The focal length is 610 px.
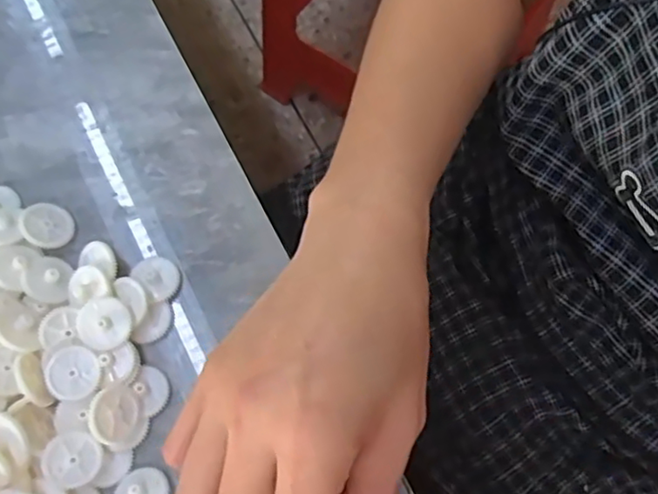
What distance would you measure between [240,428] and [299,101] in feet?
3.351

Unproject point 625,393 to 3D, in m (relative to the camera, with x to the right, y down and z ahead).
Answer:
(0.159, 0.079, 0.330)

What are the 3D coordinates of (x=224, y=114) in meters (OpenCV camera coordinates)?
(-0.194, -0.243, 1.124)

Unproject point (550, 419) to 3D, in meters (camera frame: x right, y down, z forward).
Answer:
(0.125, 0.098, 0.345)

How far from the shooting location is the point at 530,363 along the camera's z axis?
1.168 ft

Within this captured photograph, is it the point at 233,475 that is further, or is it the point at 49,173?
the point at 49,173

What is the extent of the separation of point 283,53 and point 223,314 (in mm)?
888

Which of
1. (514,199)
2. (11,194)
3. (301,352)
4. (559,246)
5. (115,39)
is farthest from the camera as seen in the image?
(514,199)

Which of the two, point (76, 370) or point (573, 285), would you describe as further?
point (573, 285)

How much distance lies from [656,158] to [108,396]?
0.225 meters

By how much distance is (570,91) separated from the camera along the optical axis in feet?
0.917

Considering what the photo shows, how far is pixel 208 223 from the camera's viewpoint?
27.1 cm

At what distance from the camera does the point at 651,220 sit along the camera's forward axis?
24.9 centimetres

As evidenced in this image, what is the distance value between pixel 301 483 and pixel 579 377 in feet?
0.741

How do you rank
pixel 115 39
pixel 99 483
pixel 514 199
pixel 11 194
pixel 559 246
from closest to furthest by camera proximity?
pixel 99 483, pixel 11 194, pixel 115 39, pixel 559 246, pixel 514 199

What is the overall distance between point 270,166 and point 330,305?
0.932 metres

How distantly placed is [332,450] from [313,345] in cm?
3.3

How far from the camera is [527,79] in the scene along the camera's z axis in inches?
11.34

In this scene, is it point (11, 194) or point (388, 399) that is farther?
point (11, 194)

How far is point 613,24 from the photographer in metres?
0.243

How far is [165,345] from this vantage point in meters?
0.253

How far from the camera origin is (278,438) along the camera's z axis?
17.9cm

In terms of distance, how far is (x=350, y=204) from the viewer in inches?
8.98
